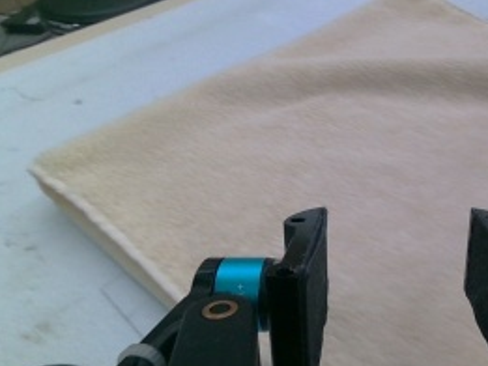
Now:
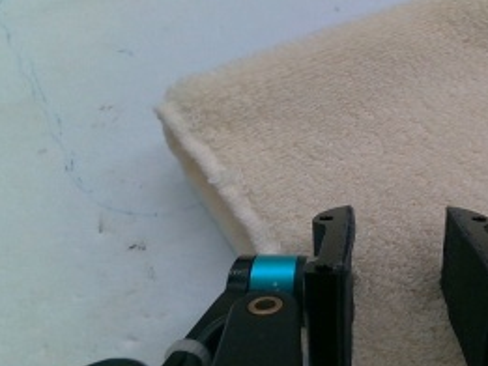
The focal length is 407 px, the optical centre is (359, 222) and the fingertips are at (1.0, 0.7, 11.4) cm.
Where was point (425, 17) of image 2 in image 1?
[192, 93]
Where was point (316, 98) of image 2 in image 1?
[126, 147]
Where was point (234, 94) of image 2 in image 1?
[72, 153]
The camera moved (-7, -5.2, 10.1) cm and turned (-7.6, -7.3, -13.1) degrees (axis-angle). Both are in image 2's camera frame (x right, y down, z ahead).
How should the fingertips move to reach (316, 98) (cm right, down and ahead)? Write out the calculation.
Same point in image 1: (126, 147)
Lens distortion: small
With the camera's turn undone = (126, 147) rotated by (7.6, 7.3, 13.1) degrees = (210, 51)
Parallax in x = 210 - 316 = -106 px
Pixels from centre = 210 - 359 = -149 px
Depth = (focal length × move right - pixels from centre × move ahead) / parallax = (407 × (-7) - (-149) × 10.1) / (-106) = (-2849 - (-1504.9)) / (-106) = -1344.1 / (-106) = 12.7 cm
Right of the camera = (x - centre x) × depth / focal length = (316 - 359) × 12.7 / 407 = -1.3 cm
Down from the camera = (y - centre y) × depth / focal length = (98 - 222) × 12.7 / 407 = -3.9 cm
From the fingertips = (right, down, depth) - fingertips = (-1.3, -3.9, 12.7) - (1.0, 0.7, 11.4) = (-2.3, -4.6, 1.3) cm
Between the fingers? no
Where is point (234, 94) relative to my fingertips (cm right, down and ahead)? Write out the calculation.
Same point in image 1: (72, 153)
Lens distortion: small
With the camera's turn undone = (72, 153) rotated by (7.6, 7.3, 13.1) degrees = (161, 47)
Parallax in x = 161 - 234 = -73 px
Pixels from centre = 161 - 359 = -198 px
Depth = (focal length × move right - pixels from centre × move ahead) / parallax = (407 × (-7) - (-198) × 10.1) / (-73) = (-2849 - (-1999.8)) / (-73) = -849.2 / (-73) = 11.6 cm
Right of the camera = (x - centre x) × depth / focal length = (234 - 359) × 11.6 / 407 = -3.6 cm
Down from the camera = (y - centre y) × depth / focal length = (94 - 222) × 11.6 / 407 = -3.6 cm
From the fingertips = (right, down, depth) - fingertips = (-3.6, -3.6, 11.6) - (1.0, 0.7, 11.4) = (-4.6, -4.3, 0.2) cm
Between the fingers? no
